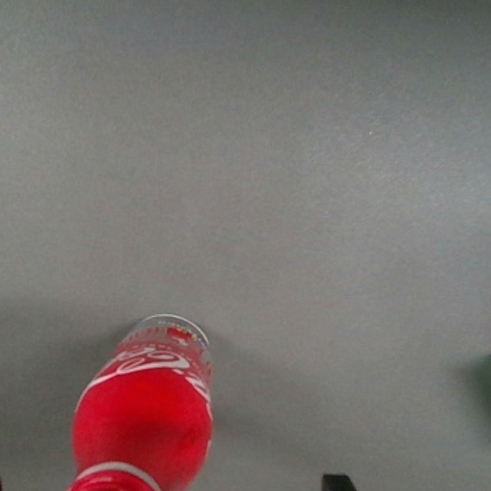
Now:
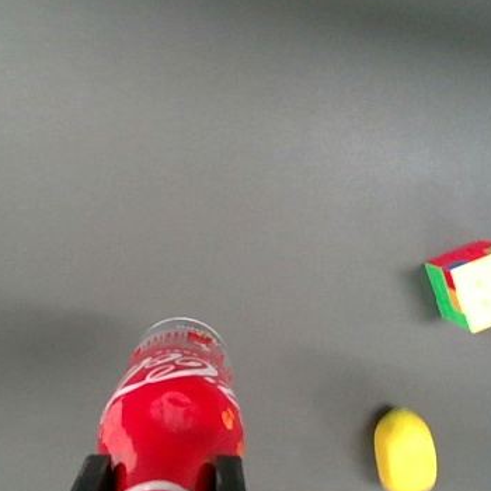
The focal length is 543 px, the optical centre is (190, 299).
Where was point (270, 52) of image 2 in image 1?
[233, 31]
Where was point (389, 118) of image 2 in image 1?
[426, 127]
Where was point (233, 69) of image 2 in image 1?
[177, 59]
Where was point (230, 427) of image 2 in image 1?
moved
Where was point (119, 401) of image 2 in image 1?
moved
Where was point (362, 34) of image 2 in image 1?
out of view
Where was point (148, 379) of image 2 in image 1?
moved
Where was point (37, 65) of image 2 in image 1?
out of view
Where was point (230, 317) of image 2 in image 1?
hidden
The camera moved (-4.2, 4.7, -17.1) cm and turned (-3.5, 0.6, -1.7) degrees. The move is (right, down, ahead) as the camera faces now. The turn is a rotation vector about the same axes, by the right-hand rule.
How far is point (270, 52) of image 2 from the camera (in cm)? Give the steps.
Same point in image 1: (233, 31)
Lens distortion: small
Without the rotation = (233, 31) rotated by (3.5, -0.6, 1.7) degrees = (237, -10)
Shift in y = -10 - 52 = -62 px
Pixels from centre = -10 - 299 = -309 px
Depth = (focal length * move down - pixels from centre * move ahead) / shift = (543 * 4.7 - (-309) * (-17.1)) / (-62) = (2552.1 - 5283.9) / (-62) = -2731.8 / (-62) = 44.1 cm
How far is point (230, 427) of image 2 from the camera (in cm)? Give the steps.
Same point in image 1: it moved, so can't triangulate
Depth by eye: about 17.1 cm
